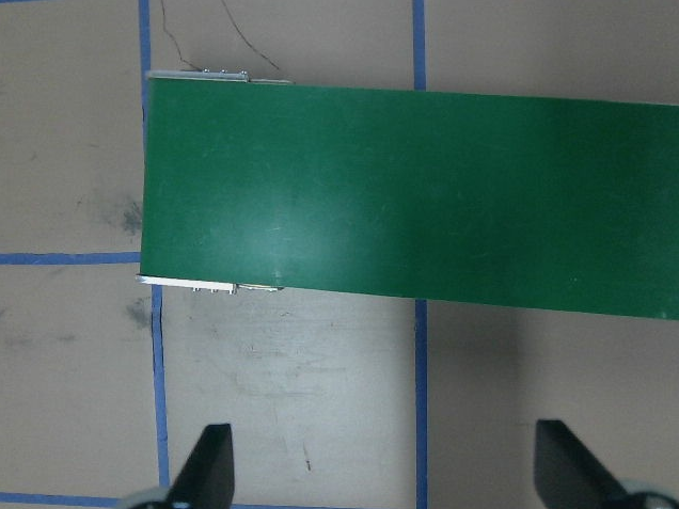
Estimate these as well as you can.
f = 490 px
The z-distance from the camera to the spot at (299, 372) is 44.9 cm.
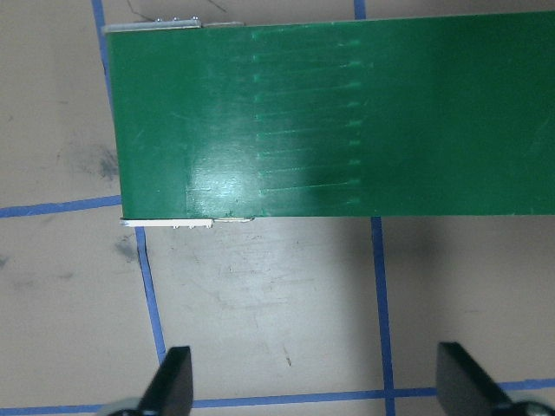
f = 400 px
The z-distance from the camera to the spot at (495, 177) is 31.9 cm.
